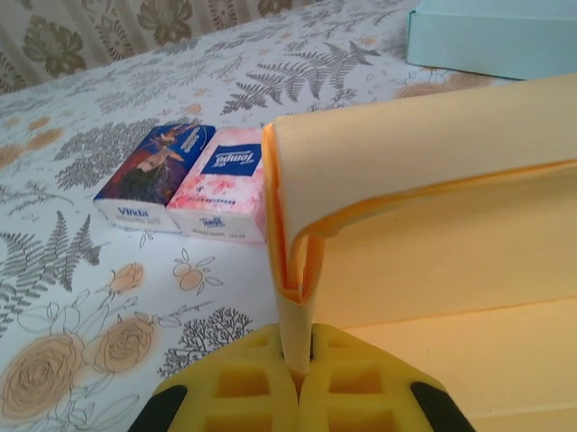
[request] I want the one farther from the camera, point [117, 67] or point [224, 244].
[reply] point [117, 67]
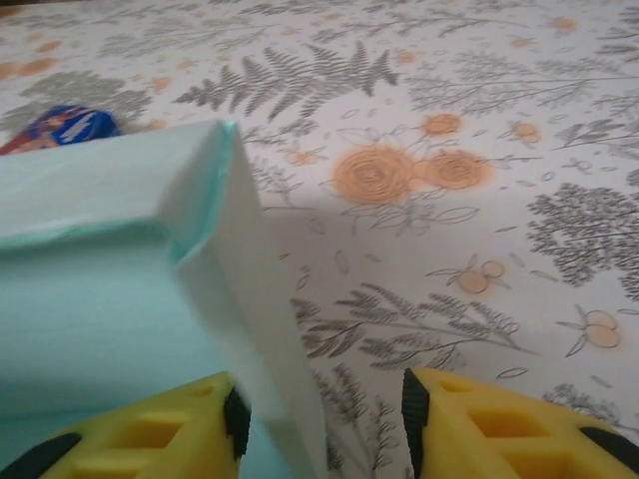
[request] I want the one farther from the camera, point [544, 237] or point [505, 343].
[reply] point [544, 237]
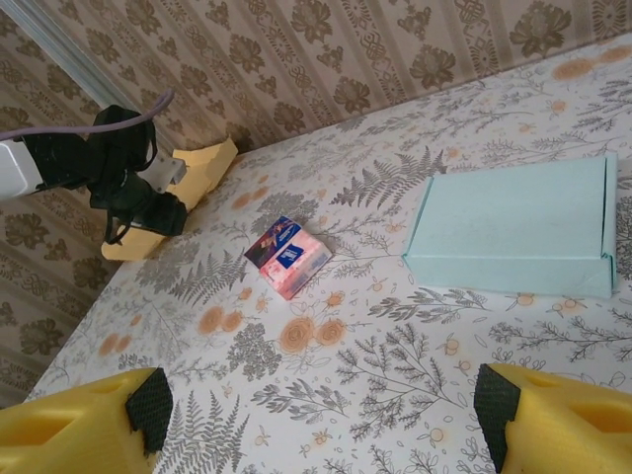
[request] I want the one farther from the camera, point [321, 289] or point [202, 143].
[reply] point [202, 143]
